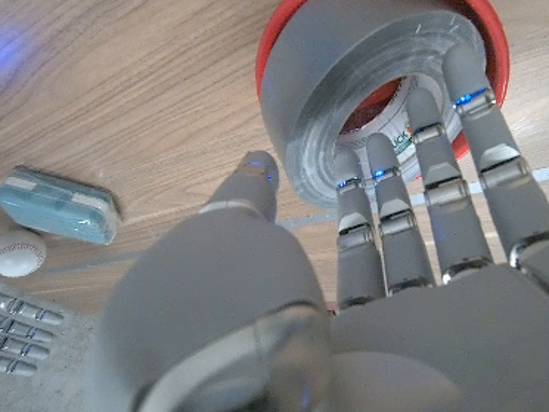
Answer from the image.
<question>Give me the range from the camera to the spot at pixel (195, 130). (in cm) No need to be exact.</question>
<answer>Roughly 35 centimeters.</answer>
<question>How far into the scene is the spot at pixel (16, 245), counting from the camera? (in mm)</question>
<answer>I'd say 608 millimeters.</answer>
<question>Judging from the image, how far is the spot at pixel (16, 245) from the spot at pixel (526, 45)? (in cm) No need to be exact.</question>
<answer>It's about 73 centimeters.</answer>
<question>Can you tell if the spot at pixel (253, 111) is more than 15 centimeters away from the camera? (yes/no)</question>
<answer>Yes.</answer>
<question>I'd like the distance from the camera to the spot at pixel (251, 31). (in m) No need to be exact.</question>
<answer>Depth: 0.25 meters.</answer>
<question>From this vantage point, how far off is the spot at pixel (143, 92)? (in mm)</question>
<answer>The camera is 330 millimeters from the spot at pixel (143, 92).</answer>
